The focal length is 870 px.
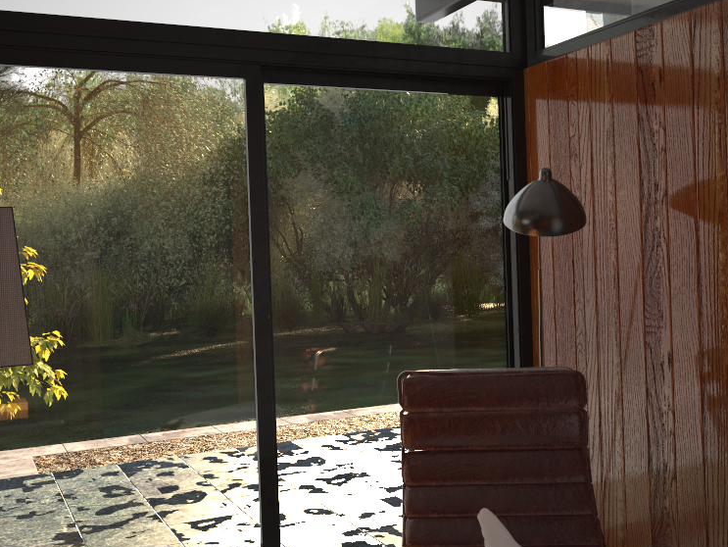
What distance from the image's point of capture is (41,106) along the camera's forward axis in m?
2.66

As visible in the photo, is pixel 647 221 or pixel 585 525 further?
pixel 647 221

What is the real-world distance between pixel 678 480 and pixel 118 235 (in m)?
1.94

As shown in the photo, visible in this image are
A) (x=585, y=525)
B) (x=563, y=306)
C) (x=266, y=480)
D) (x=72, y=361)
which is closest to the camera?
(x=585, y=525)

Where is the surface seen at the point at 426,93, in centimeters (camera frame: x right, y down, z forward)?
(24, -68, 328)

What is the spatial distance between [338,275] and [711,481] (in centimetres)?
140

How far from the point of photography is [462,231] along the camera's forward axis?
3.36m

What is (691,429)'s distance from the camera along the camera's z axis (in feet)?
8.83

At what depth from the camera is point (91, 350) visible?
273cm

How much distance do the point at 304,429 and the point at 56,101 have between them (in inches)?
53.9

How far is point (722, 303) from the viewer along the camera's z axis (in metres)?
2.56

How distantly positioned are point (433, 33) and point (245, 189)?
954 millimetres

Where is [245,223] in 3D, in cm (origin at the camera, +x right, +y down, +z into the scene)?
(-40, -17, 294)

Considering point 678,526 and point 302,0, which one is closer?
point 678,526

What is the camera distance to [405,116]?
128 inches

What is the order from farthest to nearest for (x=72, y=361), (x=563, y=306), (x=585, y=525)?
(x=563, y=306)
(x=72, y=361)
(x=585, y=525)

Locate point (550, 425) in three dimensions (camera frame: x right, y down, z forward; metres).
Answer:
(0.57, 0.47, 2.68)

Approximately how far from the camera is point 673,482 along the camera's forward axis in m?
2.77

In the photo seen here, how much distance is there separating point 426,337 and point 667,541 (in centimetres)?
108

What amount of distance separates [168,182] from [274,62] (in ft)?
1.83

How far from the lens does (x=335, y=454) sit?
313 centimetres

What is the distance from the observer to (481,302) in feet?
11.1

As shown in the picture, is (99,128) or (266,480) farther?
(266,480)
